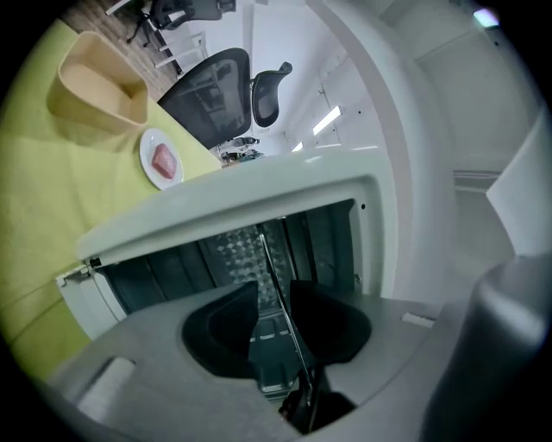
What depth would a depth sensor at the camera report for the small plate near (162, 161)?
Around 21.4cm.
What is the depth value of the point at (220, 121)?
Around 47.4cm.
Pick the nearer of the point at (372, 196) and the point at (350, 110).
The point at (372, 196).
Looking at this photo, what's the depth of the point at (175, 195)?
Around 6.2cm.
whether the point at (282, 102) is farther from the viewer than the point at (315, 170)
Write 1 for yes and 0 for no.
1
